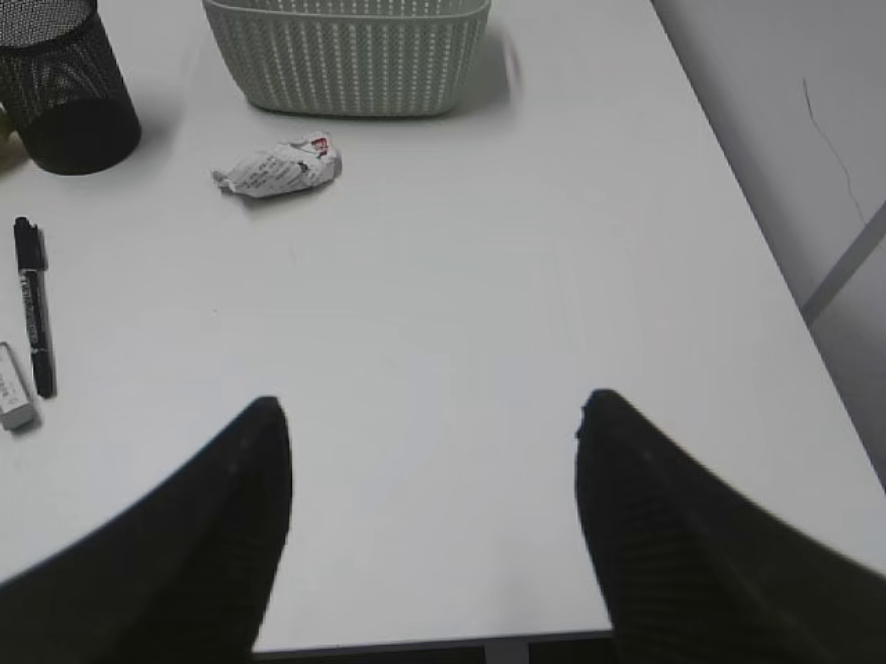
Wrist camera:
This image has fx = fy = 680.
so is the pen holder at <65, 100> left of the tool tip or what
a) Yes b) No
a
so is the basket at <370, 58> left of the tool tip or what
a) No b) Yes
b
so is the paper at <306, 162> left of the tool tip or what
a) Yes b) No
a
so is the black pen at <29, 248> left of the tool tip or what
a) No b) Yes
b
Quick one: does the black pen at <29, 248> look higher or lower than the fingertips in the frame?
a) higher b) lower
a
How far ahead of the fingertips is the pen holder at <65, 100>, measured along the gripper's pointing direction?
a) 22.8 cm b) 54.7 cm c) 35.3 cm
c
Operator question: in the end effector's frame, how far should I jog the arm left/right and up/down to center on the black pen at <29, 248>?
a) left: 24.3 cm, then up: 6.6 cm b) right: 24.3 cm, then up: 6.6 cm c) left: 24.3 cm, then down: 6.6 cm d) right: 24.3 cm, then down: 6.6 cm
c
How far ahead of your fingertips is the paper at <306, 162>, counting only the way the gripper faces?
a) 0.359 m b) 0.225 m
a
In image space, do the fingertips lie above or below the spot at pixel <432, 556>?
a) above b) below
a
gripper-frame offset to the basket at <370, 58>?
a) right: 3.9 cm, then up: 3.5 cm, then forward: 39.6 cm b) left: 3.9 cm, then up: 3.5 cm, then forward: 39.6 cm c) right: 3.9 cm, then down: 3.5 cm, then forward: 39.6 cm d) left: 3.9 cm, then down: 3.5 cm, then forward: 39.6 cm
b
